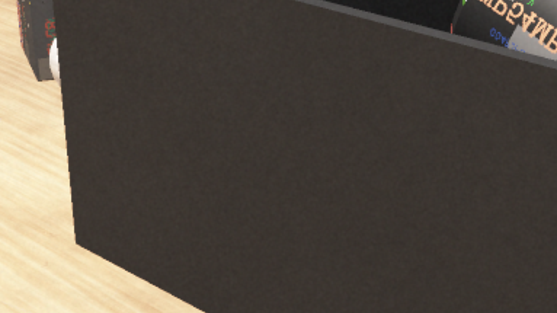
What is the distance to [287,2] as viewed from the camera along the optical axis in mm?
449

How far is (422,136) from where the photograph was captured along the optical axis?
41.6 cm

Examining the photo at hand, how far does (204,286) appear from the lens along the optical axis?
526 millimetres

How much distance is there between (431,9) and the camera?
2.213 feet

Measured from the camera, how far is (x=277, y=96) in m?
0.47

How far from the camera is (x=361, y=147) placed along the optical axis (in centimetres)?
43.9

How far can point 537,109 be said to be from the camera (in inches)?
14.93

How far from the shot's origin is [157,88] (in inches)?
20.38

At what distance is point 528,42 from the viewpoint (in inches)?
19.37
